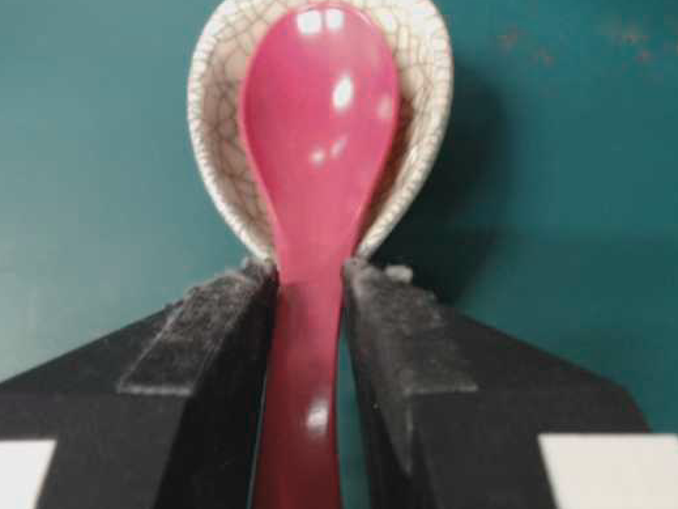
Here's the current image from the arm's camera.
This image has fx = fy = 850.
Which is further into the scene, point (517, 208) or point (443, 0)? point (443, 0)
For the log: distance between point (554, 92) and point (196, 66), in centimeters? 9.4 centimetres
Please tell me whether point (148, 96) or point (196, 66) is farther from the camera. point (148, 96)
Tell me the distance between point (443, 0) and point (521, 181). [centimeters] 6.3 centimetres
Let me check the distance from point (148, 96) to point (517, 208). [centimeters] 10.8 centimetres
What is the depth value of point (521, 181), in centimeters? 21.6 centimetres
